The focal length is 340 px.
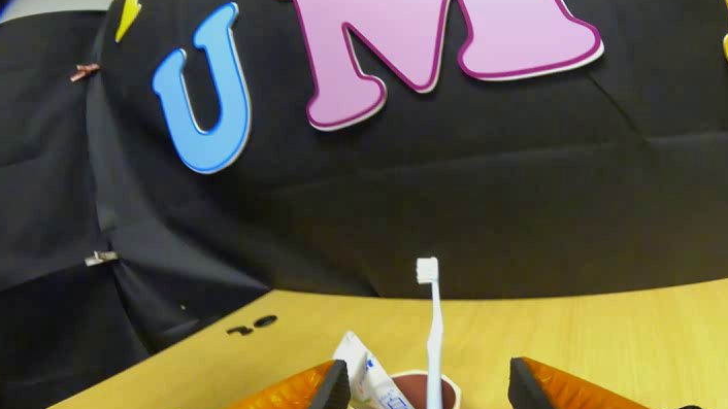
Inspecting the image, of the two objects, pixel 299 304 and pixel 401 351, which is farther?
pixel 299 304

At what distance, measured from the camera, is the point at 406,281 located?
0.499 meters

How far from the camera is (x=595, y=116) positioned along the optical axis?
254mm

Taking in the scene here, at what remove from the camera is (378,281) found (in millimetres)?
533

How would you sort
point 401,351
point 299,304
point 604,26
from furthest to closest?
point 299,304
point 401,351
point 604,26

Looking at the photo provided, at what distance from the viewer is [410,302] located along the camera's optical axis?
1.688ft

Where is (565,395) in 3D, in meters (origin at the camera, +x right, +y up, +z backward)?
(0.068, -0.077, -0.083)

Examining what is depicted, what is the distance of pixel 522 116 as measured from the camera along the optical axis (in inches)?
11.61

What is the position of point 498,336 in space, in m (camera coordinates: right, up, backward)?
(0.155, -0.179, -0.344)

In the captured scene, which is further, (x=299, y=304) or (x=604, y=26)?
(x=299, y=304)

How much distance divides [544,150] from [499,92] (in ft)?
0.270

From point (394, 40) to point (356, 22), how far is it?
0.059 meters

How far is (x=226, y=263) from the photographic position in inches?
29.63

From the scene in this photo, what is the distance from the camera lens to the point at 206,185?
634 millimetres

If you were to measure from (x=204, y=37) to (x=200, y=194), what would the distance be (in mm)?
362

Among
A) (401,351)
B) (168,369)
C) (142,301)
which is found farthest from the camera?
(142,301)

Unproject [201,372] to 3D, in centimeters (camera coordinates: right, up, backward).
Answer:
(-28.6, -30.4, -43.9)

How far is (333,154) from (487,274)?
0.897 feet

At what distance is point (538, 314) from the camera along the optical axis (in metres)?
0.355

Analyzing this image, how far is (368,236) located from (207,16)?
52.3 cm

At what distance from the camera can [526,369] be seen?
111 mm

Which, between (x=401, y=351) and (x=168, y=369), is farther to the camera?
(x=168, y=369)

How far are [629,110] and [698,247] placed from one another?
0.204 meters
